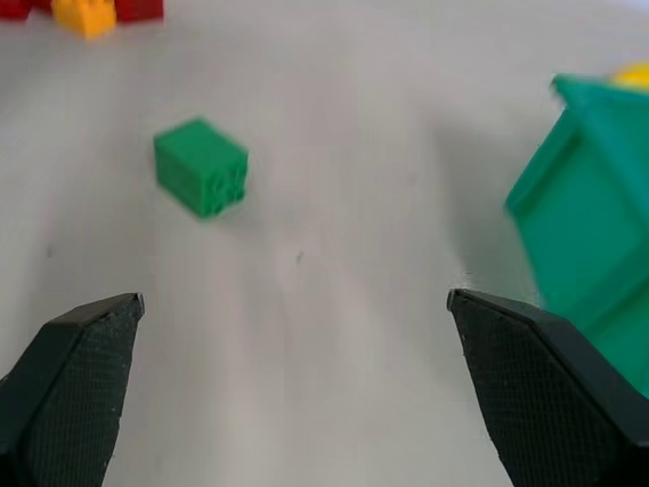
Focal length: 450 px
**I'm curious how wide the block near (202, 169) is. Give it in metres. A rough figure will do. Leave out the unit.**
0.05

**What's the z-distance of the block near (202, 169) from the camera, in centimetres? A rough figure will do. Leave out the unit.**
22

